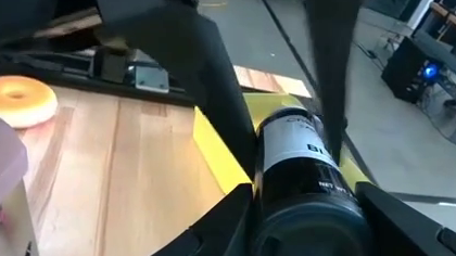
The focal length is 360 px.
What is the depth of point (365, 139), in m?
2.607
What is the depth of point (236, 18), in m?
3.445
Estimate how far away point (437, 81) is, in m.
3.519
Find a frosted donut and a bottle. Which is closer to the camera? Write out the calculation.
Frosted donut: at (21, 98), depth ≈ 42.5 cm
Bottle: at (309, 246), depth ≈ 8.3 cm
Compare the depths: 8.3 < 42.5
Answer: bottle
